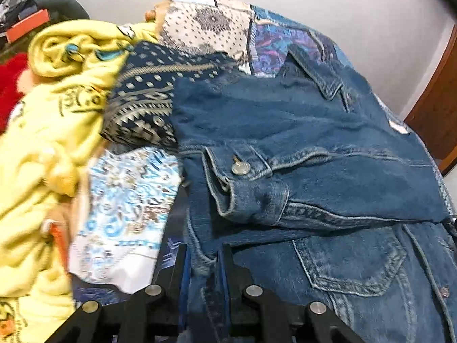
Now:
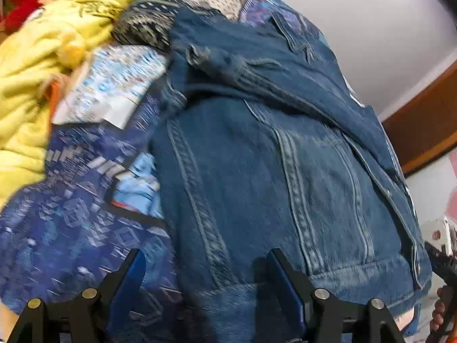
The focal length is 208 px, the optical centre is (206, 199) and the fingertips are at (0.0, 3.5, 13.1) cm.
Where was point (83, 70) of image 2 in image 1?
[82, 201]
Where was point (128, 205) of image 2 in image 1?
out of view
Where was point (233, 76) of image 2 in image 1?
[275, 219]
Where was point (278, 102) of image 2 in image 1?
[333, 230]
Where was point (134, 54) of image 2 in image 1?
[137, 166]
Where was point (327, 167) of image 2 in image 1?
[386, 329]
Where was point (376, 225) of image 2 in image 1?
out of view
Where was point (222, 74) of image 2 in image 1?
[260, 221]
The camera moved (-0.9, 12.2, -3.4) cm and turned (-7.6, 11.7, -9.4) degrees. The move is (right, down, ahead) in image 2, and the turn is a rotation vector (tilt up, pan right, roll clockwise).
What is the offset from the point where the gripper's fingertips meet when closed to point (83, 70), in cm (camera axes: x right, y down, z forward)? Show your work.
Same point in image 1: (82, 201)
Lens distortion: too large to triangulate
Depth by eye ≈ 19.7 cm
Right of the camera ≈ -16.0 cm
Down from the camera ≈ -16.8 cm
From the fingertips = (right, down, depth) − fingertips = (-16.0, -16.8, 19.7) − (0.0, 3.5, 13.1) = (-16.0, -20.3, 6.6) cm
Between the fingers? no
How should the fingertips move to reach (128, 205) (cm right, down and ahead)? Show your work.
Same point in image 1: out of view, so can't triangulate
Depth by eye ≈ 14.8 cm
Right of the camera ≈ -5.8 cm
Down from the camera ≈ 0.5 cm
From the fingertips = (right, down, depth) − fingertips = (-5.8, 0.5, 14.8) − (0.0, 3.5, 13.1) = (-5.8, -3.0, 1.7) cm
Between the fingers? no
